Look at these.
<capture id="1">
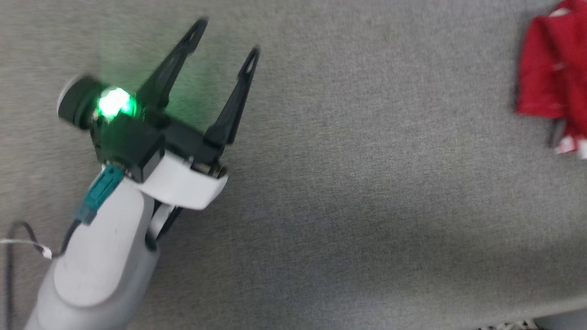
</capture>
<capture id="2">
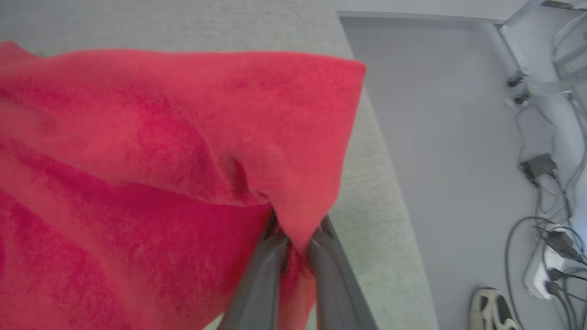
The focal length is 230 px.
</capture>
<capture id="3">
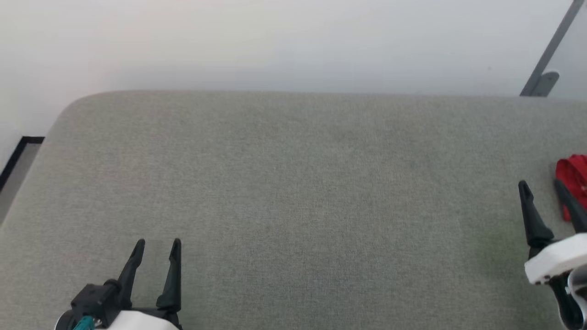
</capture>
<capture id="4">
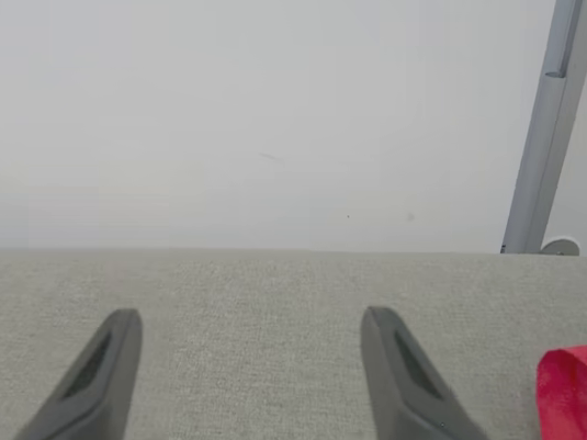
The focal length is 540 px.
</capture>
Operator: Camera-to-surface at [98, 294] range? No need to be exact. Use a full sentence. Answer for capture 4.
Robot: The camera sees the surface at [98, 294] at a depth of 356 mm.
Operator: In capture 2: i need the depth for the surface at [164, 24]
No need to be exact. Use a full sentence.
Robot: The range from the camera to the surface at [164, 24] is 179 mm.
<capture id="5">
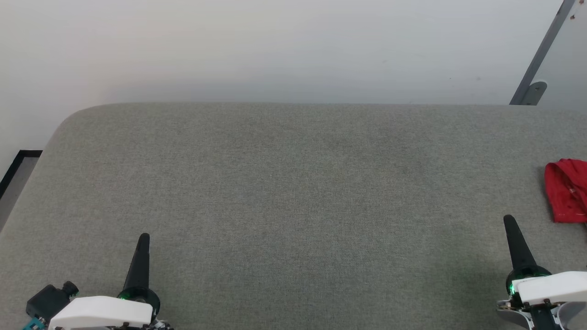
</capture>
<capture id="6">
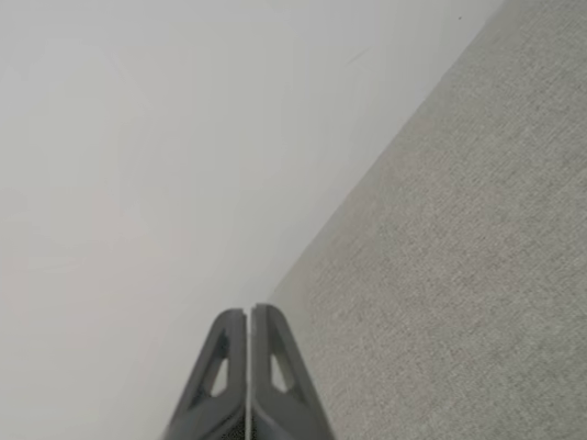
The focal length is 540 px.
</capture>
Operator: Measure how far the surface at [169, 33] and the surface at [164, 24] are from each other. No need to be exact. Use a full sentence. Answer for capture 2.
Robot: The distance from the surface at [169, 33] to the surface at [164, 24] is 12 mm.
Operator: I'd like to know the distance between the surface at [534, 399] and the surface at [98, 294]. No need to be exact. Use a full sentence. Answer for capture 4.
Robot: The 3D distance between the surface at [534, 399] and the surface at [98, 294] comes to 267 mm.
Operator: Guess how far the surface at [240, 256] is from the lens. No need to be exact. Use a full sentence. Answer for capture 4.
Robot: The picture puts the surface at [240, 256] at a depth of 405 mm.
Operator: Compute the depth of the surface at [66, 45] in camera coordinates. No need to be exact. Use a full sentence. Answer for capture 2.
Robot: The surface at [66, 45] sits 158 mm from the camera.
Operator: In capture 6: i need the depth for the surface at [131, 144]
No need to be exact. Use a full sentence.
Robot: Measured from the camera, the surface at [131, 144] is 503 mm away.
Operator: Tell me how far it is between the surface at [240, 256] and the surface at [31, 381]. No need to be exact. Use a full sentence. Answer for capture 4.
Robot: The straight-line distance between the surface at [240, 256] and the surface at [31, 381] is 174 mm.
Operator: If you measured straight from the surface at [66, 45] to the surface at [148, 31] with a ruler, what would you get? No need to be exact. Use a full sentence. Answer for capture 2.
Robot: The distance of the surface at [66, 45] from the surface at [148, 31] is about 59 mm.
